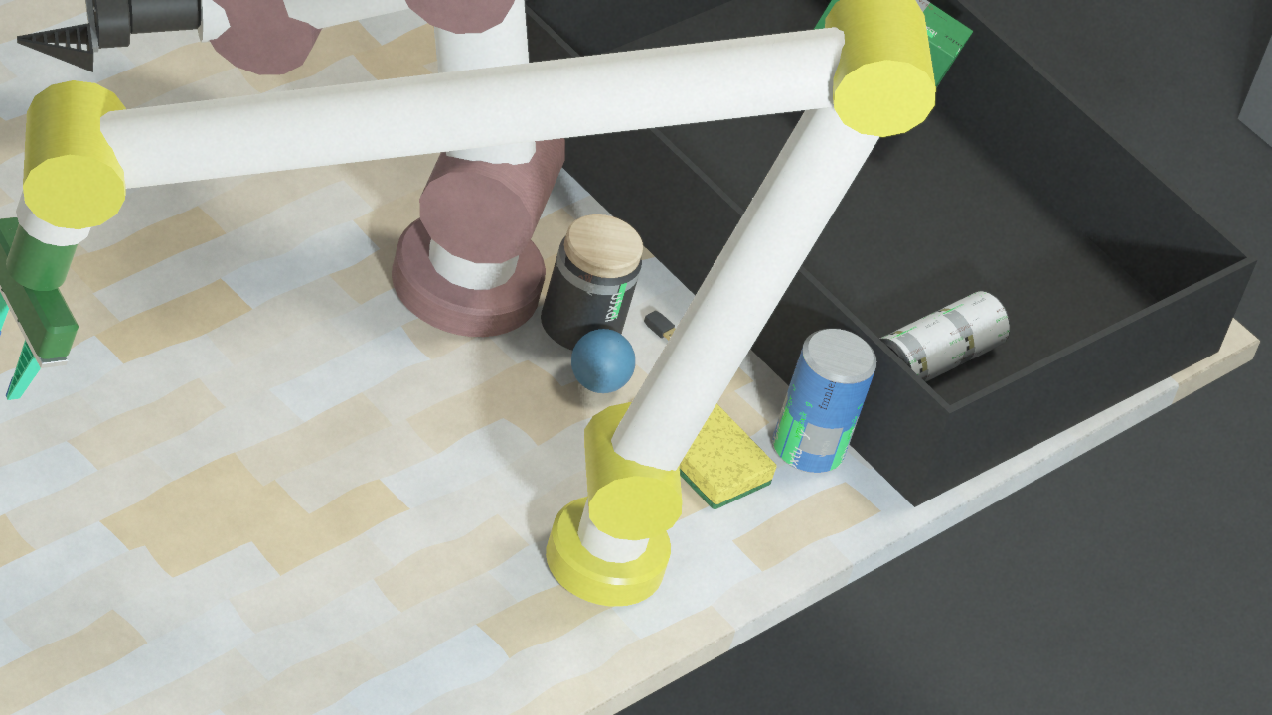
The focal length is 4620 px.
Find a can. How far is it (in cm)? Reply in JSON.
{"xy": [951, 335], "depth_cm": 414.8}
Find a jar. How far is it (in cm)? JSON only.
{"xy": [591, 279], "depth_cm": 404.1}
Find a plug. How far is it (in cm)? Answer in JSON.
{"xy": [660, 325], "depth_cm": 414.0}
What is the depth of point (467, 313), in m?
4.066
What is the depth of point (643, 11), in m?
4.398
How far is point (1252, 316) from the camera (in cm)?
531.5
